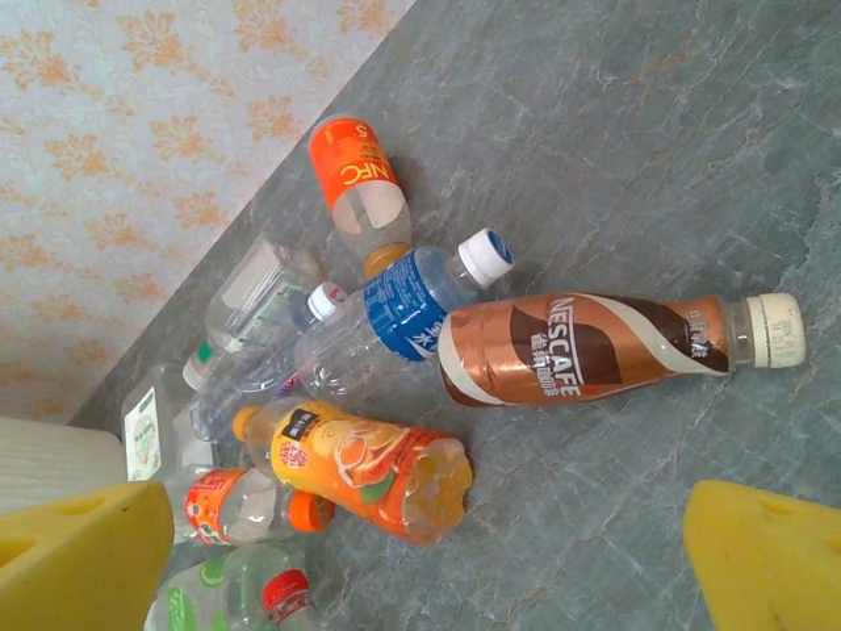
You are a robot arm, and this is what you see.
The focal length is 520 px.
If the blue-labelled bottle located at [394, 316] and the brown Nescafe bottle located at [591, 349] swapped places, which one would move rightward in the picture, the brown Nescafe bottle located at [591, 349] or the blue-labelled bottle located at [394, 316]?
The blue-labelled bottle.
If sunlight bounced off a mirror at the brown Nescafe bottle located at [591, 349] and landed on the orange juice bottle located at [368, 467], which way in the frame would the reflected light travel, left or right?
Left.
Sweeping your gaze up the frame from its lower edge, which would you notice first, the orange juice bottle located at [368, 467] or the blue-labelled bottle located at [394, 316]?
The orange juice bottle.
